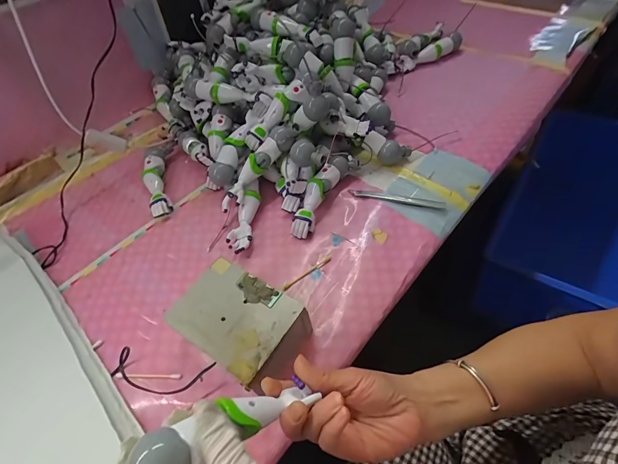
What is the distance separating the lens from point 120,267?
1.603ft

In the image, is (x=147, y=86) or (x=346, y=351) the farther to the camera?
(x=147, y=86)

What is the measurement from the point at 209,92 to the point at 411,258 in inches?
15.62

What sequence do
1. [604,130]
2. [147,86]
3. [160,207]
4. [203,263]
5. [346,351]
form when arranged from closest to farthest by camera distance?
[346,351], [203,263], [160,207], [147,86], [604,130]

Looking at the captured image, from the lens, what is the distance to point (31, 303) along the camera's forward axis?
0.450m

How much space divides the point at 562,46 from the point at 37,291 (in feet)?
3.288

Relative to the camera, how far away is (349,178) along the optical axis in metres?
0.526

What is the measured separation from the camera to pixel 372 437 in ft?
0.919

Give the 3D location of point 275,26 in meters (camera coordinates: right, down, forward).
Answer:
(-0.055, -0.341, 0.582)

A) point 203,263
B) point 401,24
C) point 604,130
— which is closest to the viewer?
point 203,263

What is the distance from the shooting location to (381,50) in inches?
27.19

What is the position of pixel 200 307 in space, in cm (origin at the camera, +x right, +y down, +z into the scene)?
(-11.4, 7.9, 36.9)

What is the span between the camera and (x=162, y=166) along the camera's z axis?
0.578 meters

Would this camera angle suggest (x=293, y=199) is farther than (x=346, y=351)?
Yes

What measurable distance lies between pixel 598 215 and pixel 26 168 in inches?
57.87

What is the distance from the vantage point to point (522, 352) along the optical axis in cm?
34.2

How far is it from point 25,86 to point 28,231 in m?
0.227

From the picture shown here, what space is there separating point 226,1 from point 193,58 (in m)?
0.129

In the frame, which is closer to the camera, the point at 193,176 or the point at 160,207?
the point at 160,207

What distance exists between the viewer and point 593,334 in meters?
0.332

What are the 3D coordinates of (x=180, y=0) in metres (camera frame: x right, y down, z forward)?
(-0.240, -0.432, 0.656)

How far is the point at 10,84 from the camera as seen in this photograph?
21.08 inches

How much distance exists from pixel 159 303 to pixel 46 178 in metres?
0.362
